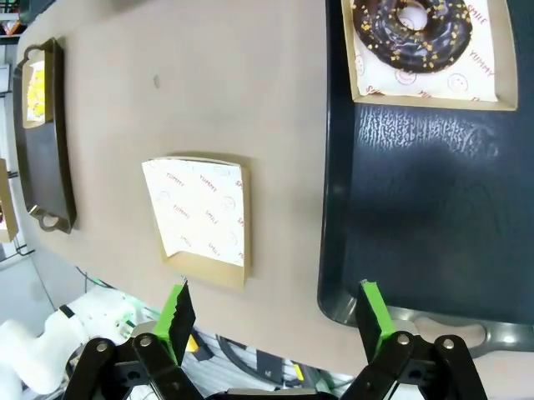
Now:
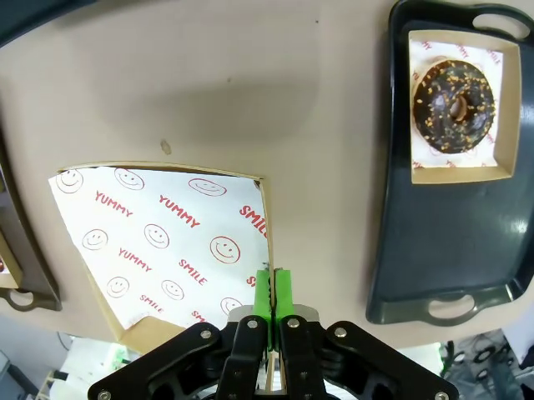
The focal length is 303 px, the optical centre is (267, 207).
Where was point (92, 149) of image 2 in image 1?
[113, 86]
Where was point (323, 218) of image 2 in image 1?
[277, 160]
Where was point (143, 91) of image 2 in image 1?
[149, 38]
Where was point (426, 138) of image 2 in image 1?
[371, 49]
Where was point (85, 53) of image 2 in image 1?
[120, 13]
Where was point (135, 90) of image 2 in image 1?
[144, 38]
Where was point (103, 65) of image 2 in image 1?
[128, 21]
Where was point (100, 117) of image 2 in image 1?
[121, 60]
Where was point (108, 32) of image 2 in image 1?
out of view
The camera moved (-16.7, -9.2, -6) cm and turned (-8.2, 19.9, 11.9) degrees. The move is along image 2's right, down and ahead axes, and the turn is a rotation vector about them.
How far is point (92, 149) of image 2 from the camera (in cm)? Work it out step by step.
Same point in image 1: (113, 86)
Lens distortion: too large to triangulate
Depth ≈ 30.8 cm
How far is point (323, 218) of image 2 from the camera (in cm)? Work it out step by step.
Same point in image 1: (277, 160)
Lens distortion: small
Without the rotation = (277, 160) rotated by (8.2, -19.9, -11.9) degrees = (151, 121)
Disparity in x = 151 - 323 = -172 px
Pixels from centre = 151 - 267 = -116 px
Depth = (focal length × move right - pixels from centre × move ahead) / disparity = (303 × (-16.7) - (-116) × (-6)) / (-172) = (-5060.1 - 696) / (-172) = -5756.1 / (-172) = 33.5 cm
